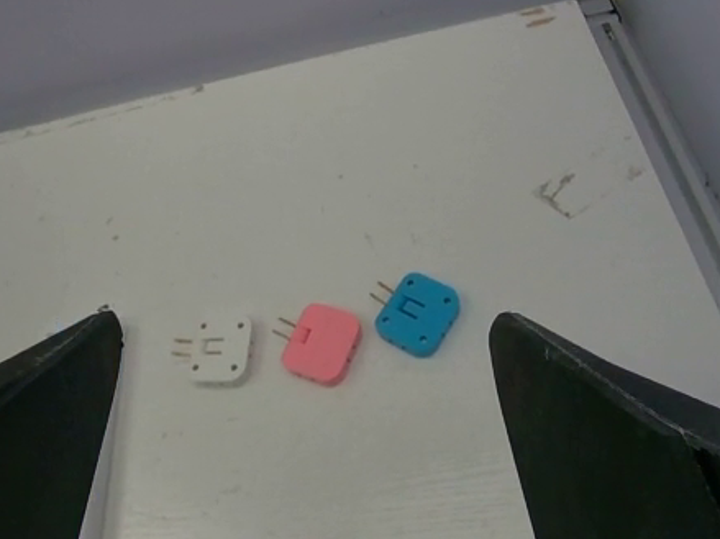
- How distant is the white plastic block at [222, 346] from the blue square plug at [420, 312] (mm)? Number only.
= 175
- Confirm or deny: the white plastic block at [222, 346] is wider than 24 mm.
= Yes.
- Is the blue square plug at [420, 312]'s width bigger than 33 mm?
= Yes.
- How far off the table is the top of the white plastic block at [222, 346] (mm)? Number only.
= 16
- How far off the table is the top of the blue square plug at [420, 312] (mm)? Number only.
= 17
